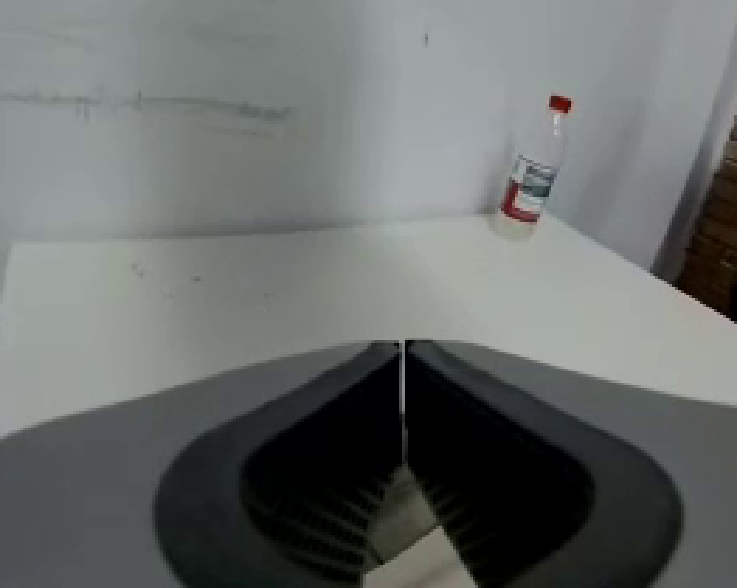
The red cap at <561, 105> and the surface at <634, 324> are 31 cm apart.
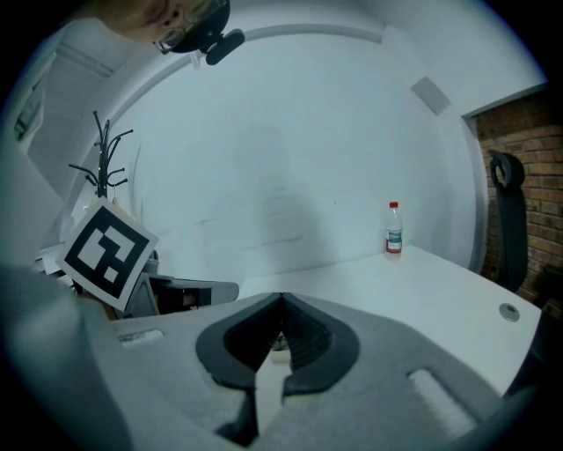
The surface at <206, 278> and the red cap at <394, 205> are 89 cm apart.
